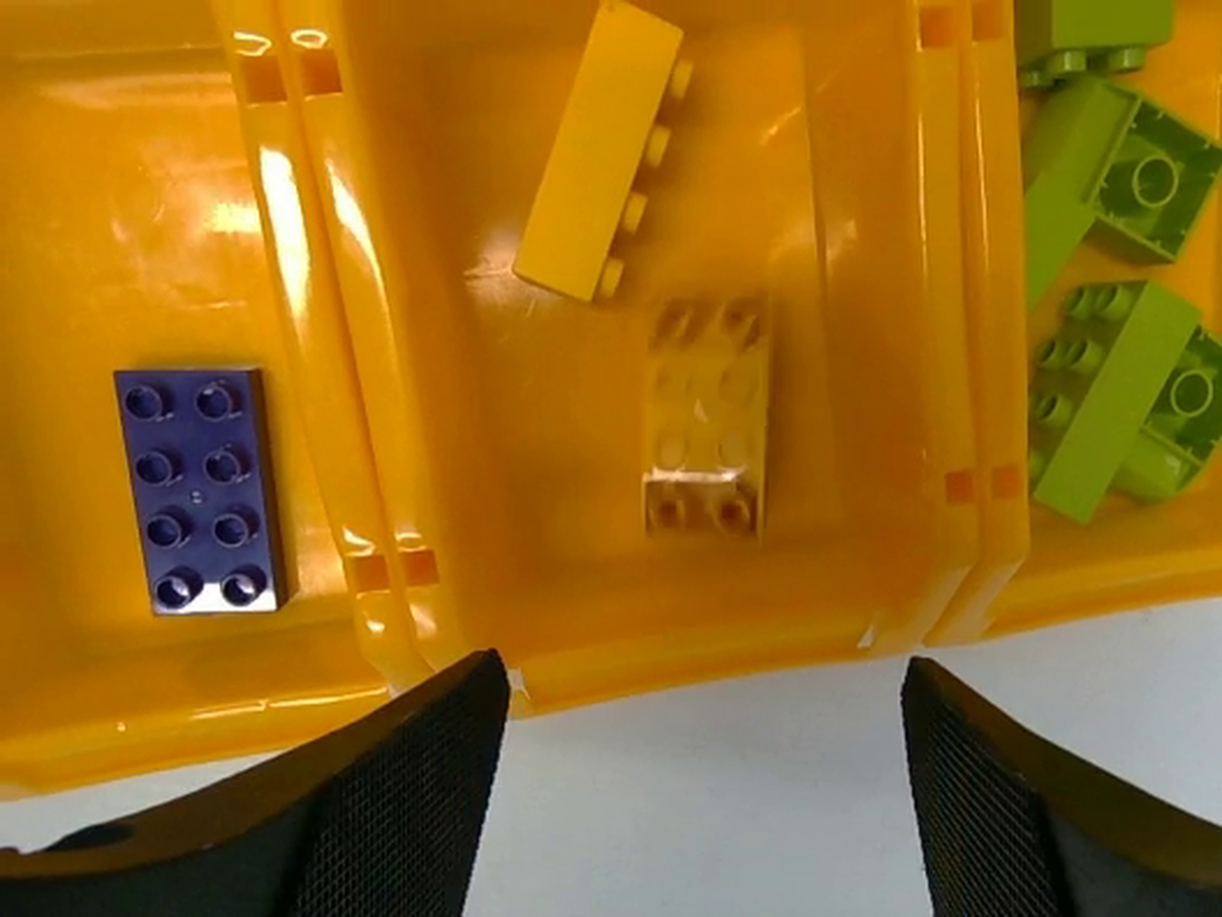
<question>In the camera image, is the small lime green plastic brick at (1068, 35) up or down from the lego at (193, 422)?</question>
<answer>Up.</answer>
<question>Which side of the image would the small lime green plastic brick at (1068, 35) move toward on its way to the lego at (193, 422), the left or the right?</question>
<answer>Left.</answer>
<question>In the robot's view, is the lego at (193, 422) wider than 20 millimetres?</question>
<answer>Yes.</answer>
